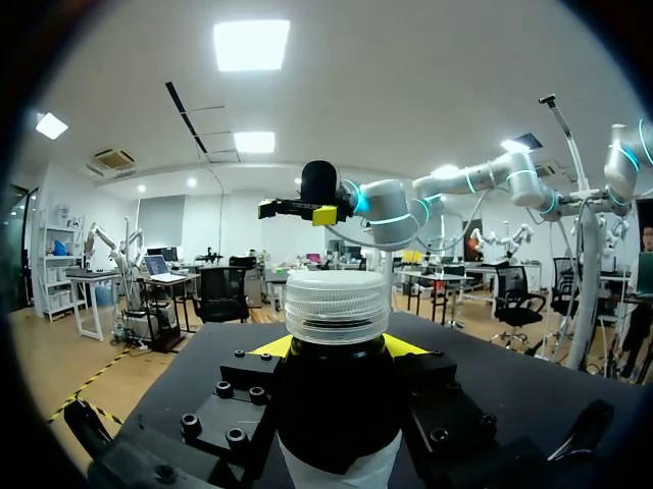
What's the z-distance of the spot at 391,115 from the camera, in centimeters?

Around 197.0cm.

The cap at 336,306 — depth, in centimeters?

Roughly 7.6cm.

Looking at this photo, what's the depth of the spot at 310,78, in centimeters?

Approximately 140.4cm.

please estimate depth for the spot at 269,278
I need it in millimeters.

Looks like 1677mm.

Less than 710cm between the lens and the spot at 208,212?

yep

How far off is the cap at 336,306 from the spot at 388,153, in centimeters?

About 331.5cm.

